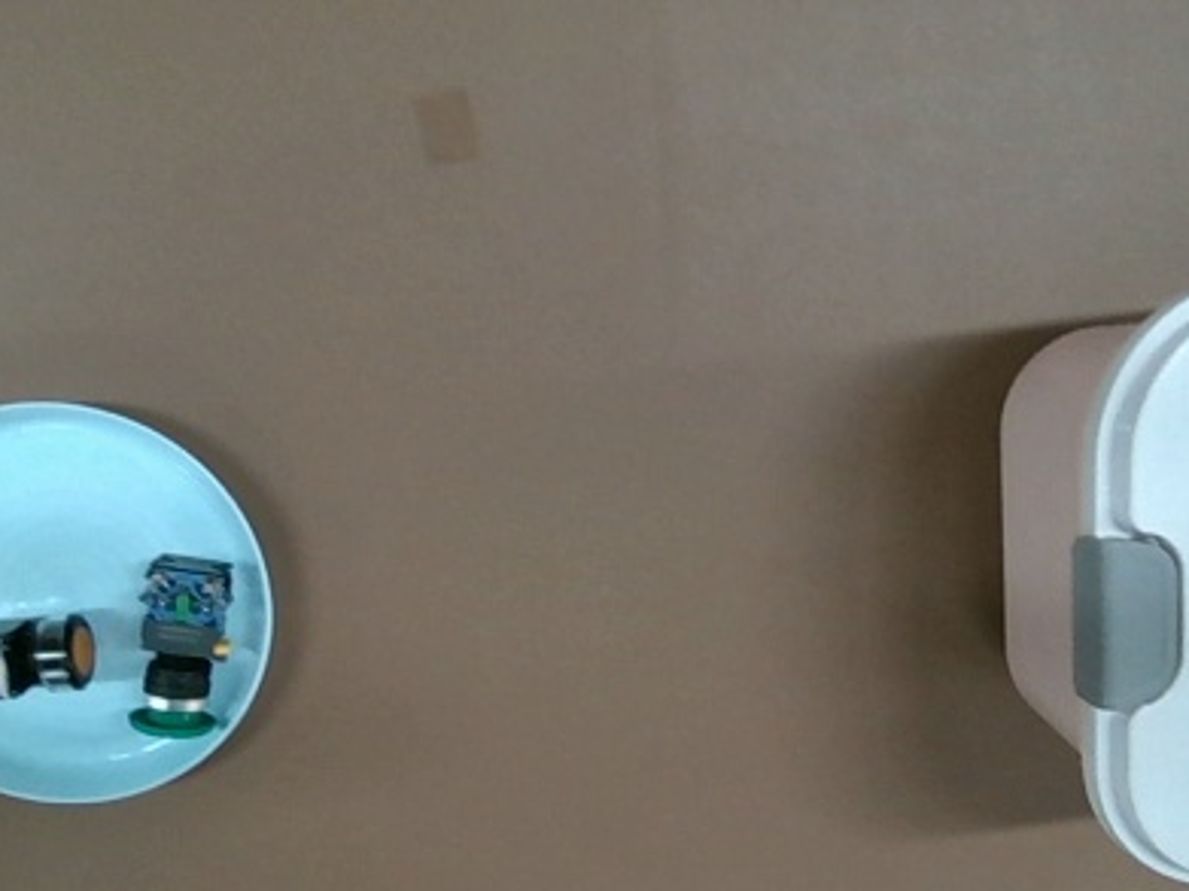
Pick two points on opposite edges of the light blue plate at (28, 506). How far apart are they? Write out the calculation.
Actual size: about 18.1 cm
Edge pixels: (57, 405), (57, 801)
Size in the image = 801 - 405 = 396 px
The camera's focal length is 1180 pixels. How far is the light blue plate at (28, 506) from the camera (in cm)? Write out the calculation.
Distance = focal length * actual size / size in the image = 1180 * 18.1 / 396 = 53.9 cm
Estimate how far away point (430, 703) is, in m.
0.565
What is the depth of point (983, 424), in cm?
55.9
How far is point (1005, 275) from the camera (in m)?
0.545
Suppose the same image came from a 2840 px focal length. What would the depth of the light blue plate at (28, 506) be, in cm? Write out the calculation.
Distance = focal length * actual size / size in the image = 2840 * 18.1 / 396 = 129.8 cm
